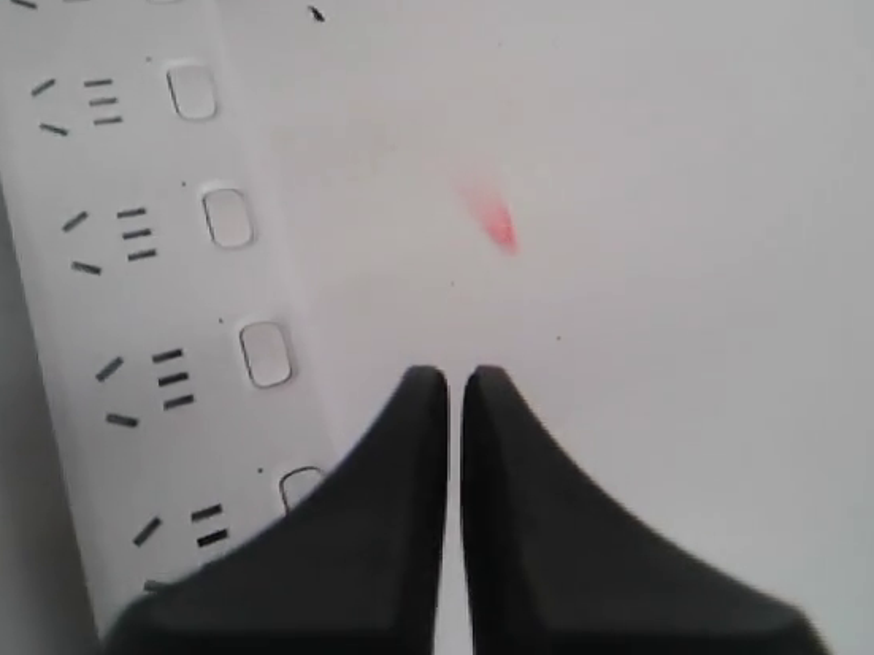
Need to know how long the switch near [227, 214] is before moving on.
1.8 cm
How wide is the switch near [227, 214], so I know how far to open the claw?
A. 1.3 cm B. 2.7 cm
A
